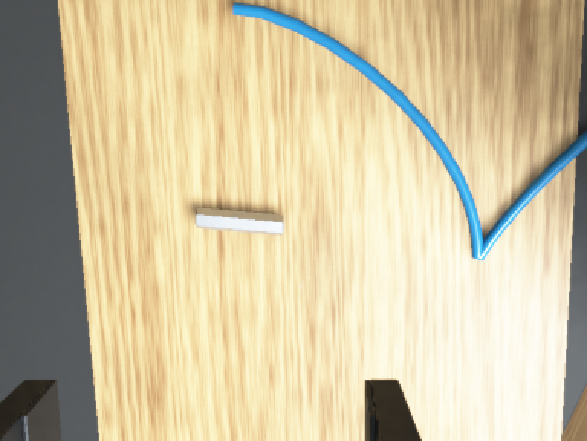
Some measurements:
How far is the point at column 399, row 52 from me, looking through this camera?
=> 311 millimeters
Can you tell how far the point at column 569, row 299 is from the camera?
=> 336 millimeters
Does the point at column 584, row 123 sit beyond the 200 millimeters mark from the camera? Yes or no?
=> yes
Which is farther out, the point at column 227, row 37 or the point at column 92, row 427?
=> the point at column 92, row 427
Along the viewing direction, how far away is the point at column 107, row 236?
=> 338 millimeters
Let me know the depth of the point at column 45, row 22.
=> 315 millimeters
